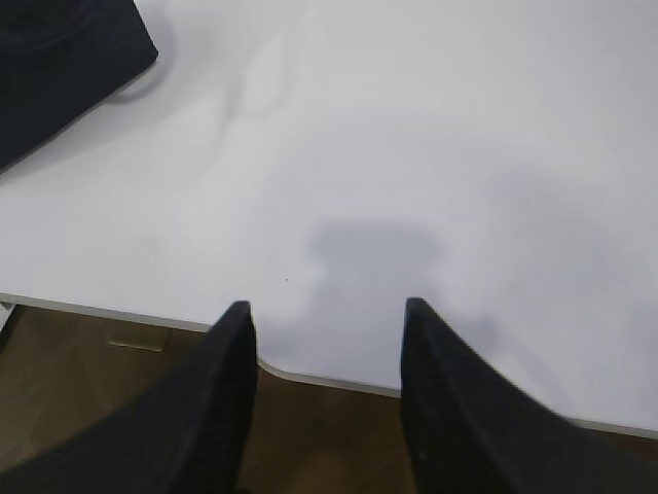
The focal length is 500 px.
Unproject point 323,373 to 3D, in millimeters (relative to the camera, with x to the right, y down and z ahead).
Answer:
(-5, 96, 336)

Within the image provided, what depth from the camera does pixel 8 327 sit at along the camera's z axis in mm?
1083

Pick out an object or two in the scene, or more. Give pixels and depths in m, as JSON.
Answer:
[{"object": "lunch bag", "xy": [57, 67], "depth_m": 0.378}]

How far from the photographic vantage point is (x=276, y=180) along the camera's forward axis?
425mm

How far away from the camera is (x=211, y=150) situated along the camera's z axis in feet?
1.45

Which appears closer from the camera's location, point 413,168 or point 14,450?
point 413,168

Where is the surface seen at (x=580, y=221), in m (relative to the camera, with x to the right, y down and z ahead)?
(0.201, -0.005, 0.411)

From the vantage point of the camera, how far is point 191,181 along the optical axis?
422 millimetres

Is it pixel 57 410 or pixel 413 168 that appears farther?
pixel 57 410

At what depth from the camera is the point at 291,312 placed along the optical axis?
360mm

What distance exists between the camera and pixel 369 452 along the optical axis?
0.99 meters

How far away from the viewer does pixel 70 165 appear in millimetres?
427

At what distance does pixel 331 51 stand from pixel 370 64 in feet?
0.14

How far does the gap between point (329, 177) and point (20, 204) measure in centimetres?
24.8

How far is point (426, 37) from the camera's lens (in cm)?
53.8

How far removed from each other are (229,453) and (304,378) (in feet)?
0.82

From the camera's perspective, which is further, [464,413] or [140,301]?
[140,301]

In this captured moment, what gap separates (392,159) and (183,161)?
0.18 metres
